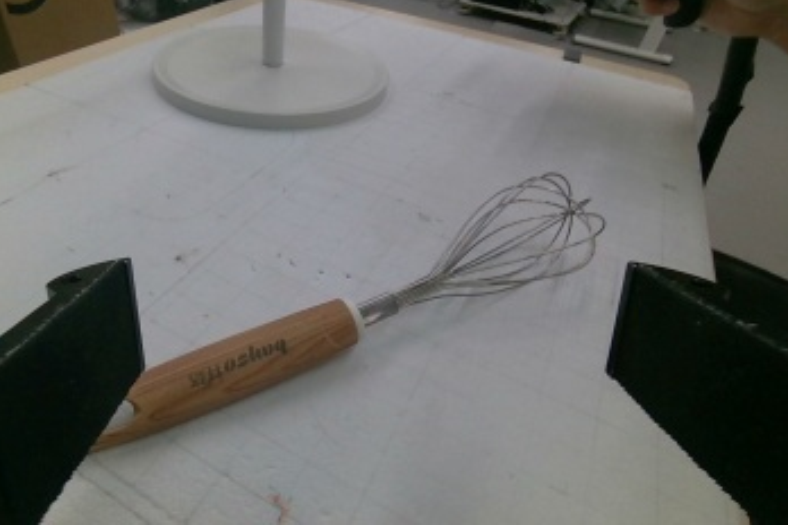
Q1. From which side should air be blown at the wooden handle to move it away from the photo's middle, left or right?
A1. right

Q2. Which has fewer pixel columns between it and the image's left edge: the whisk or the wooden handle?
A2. the wooden handle

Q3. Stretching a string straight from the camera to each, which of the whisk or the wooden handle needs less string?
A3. the wooden handle

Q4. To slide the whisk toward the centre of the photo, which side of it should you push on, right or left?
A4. right

